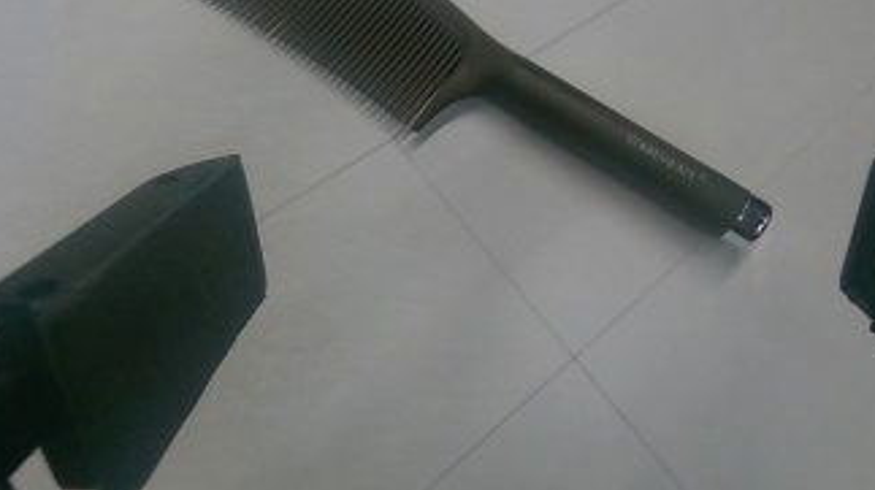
> Is less or more of the handle found on the photo's left half than on its right half?
a: less
b: more
a
> Ignoring the half of the frame that the handle is in, which half remains to look at, left or right?
a: left
b: right
a
